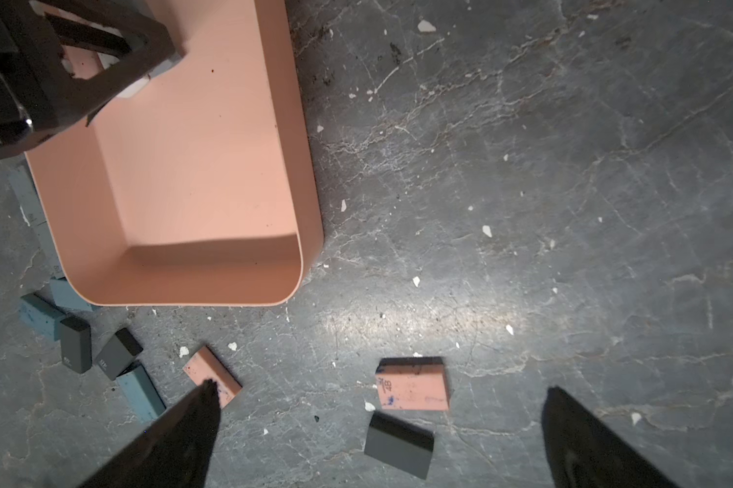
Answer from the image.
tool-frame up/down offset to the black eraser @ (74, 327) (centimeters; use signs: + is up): -12.6
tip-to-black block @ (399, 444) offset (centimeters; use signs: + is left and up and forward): -0.9, -14.0, 7.1
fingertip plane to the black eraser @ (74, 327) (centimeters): 15.5
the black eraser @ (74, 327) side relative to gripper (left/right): left
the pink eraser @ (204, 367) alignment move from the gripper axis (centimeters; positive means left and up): 14.2, -12.5
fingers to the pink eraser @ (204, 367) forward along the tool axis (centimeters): 11.6
